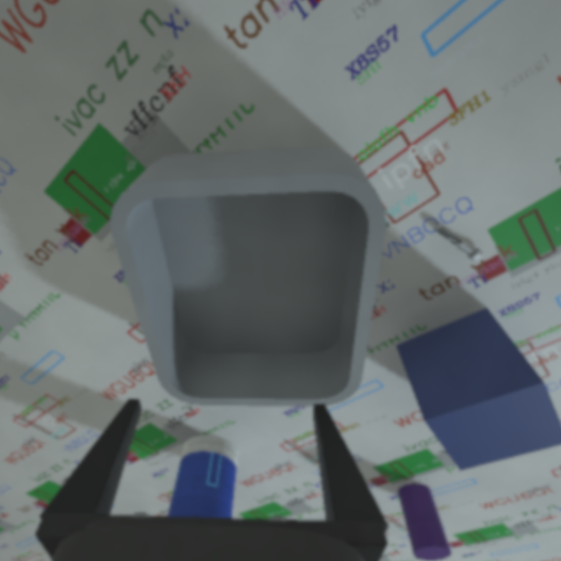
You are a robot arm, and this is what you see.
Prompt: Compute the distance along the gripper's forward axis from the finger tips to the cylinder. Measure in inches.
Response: Roughly 2.3 inches.

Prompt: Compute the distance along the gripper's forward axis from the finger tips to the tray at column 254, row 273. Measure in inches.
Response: Roughly 3.5 inches.

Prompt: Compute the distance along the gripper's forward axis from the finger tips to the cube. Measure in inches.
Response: Roughly 1.4 inches.

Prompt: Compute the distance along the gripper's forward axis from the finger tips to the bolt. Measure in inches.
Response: Roughly 3.3 inches.

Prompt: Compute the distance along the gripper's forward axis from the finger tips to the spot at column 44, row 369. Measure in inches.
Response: Roughly 4.0 inches.

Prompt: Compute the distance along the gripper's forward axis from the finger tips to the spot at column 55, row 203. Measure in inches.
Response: Roughly 3.8 inches.

